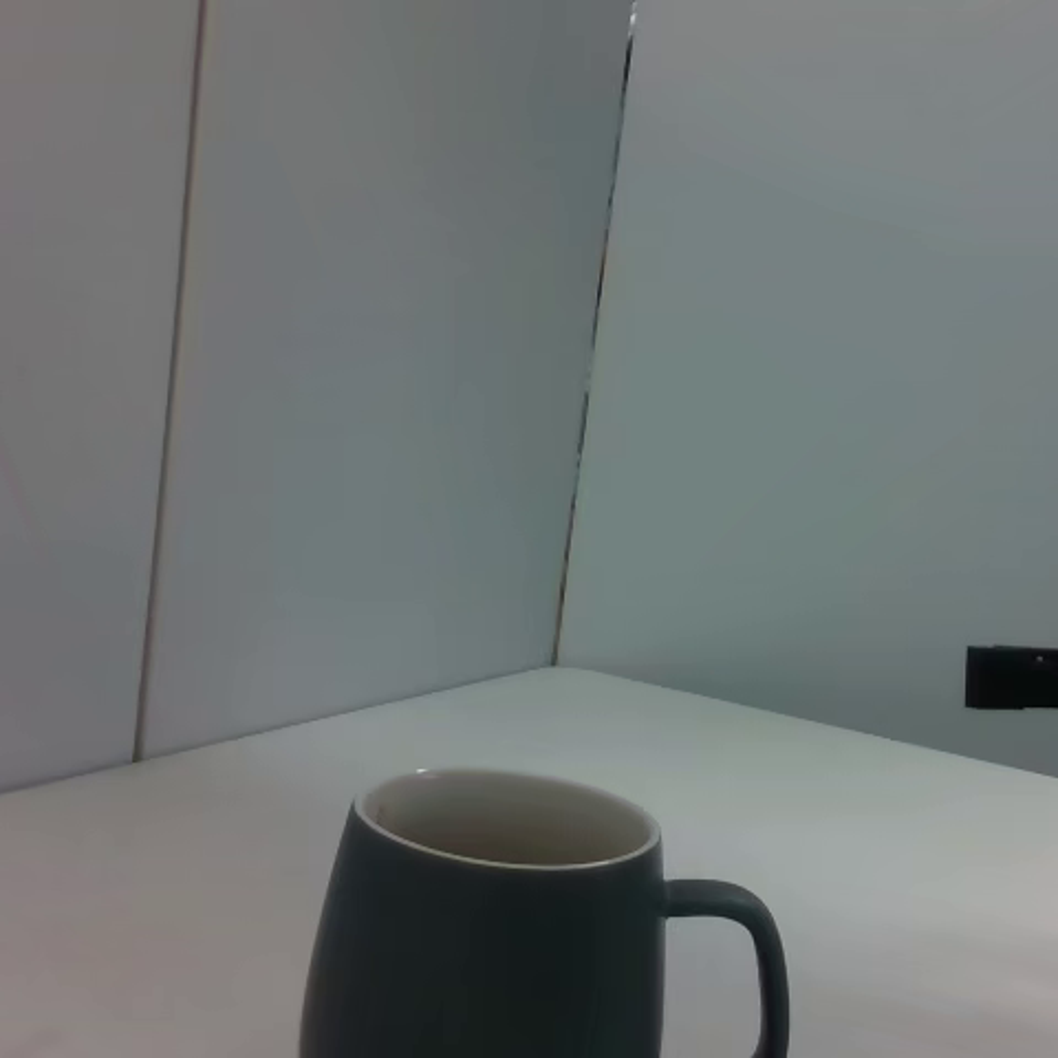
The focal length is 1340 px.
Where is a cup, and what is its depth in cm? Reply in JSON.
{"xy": [499, 902], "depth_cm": 30.7}
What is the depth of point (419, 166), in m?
0.74
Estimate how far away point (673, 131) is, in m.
0.94
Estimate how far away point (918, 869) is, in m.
0.61
